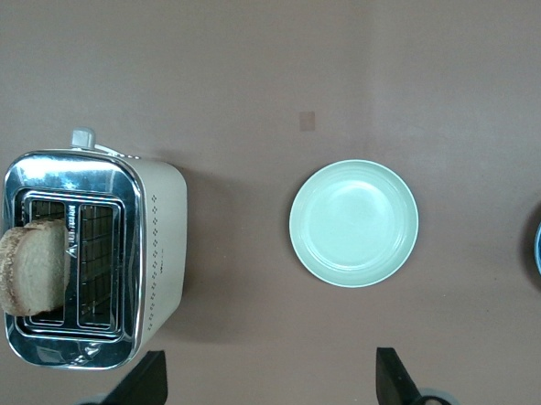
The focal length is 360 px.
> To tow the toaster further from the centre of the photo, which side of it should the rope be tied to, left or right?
left
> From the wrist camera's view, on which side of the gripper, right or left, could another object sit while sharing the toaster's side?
left
